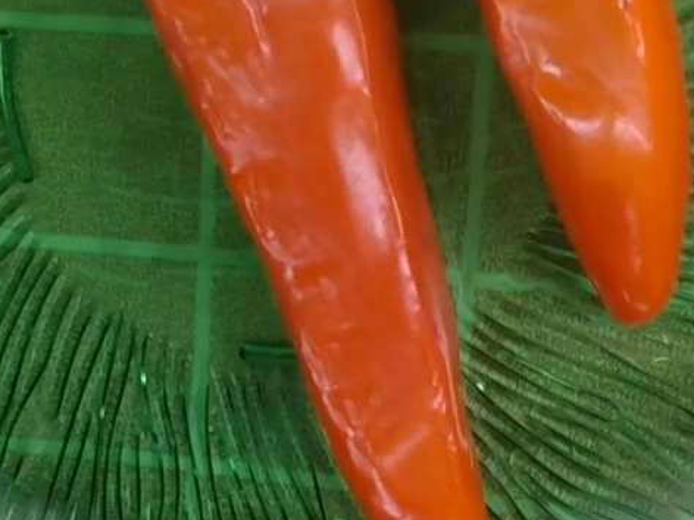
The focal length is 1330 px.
I'm wondering how far the surface at (x=330, y=503) is from the surface at (x=418, y=105).
A. 7.4 cm
B. 15.7 cm
C. 3.5 cm
Answer: A.
Is the gap between the camera and the surface at (x=418, y=105) smaller than 10 cm?
A. Yes
B. No
Answer: B.
distance camera the surface at (x=610, y=451)
A. 46.0 cm
B. 90.6 cm
C. 178.2 cm
D. 23.4 cm
Answer: D.
What's the distance to the surface at (x=394, y=384) from the camera position?
A. 36.9 cm
B. 21.3 cm
Answer: B.
